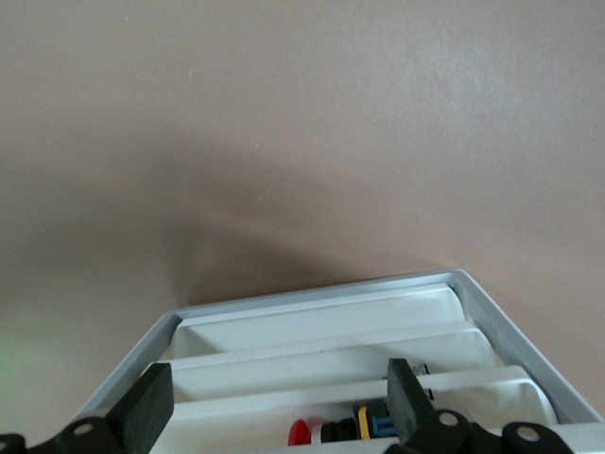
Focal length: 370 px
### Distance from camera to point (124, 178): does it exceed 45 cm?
no

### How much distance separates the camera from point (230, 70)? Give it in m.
0.295 m

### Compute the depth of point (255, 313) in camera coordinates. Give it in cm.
33.4 cm

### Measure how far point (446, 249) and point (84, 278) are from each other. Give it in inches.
13.8 in

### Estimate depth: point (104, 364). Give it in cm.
39.8 cm

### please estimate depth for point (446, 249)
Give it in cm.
32.0 cm

